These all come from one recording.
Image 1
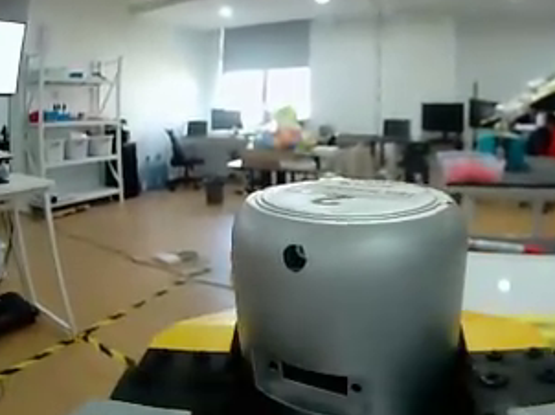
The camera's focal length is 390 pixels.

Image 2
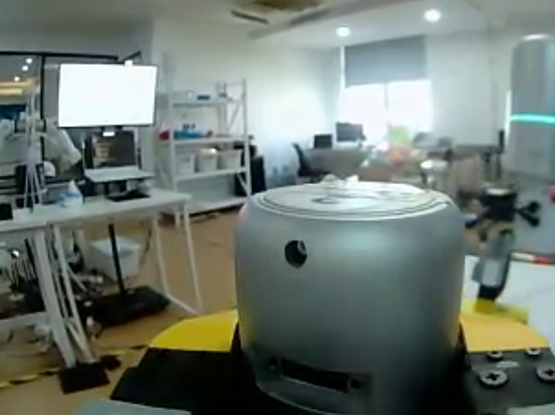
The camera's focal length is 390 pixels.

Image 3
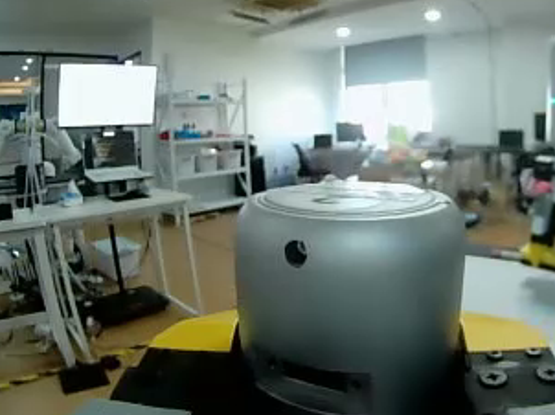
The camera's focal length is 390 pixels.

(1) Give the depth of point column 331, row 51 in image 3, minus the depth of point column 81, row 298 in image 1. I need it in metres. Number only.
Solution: 4.30
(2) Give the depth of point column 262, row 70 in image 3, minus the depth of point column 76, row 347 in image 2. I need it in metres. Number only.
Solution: 3.87
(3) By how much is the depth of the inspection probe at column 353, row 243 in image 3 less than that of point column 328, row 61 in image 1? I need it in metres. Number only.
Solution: 5.07
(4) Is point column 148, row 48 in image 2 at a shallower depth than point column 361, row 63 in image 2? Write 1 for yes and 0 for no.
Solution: 1
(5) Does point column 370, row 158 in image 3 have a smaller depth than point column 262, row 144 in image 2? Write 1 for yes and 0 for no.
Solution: 1
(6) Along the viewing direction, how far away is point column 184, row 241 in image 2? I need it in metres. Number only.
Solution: 3.90
